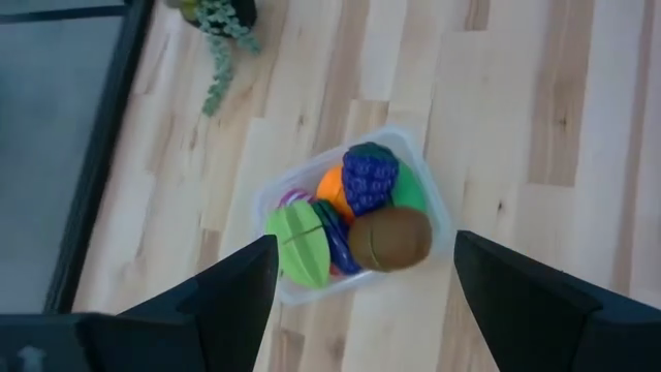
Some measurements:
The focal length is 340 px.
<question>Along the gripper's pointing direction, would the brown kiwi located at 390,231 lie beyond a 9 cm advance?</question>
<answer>Yes</answer>
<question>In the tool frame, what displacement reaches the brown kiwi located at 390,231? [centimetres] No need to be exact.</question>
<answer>3 right, 6 down, 13 forward</answer>
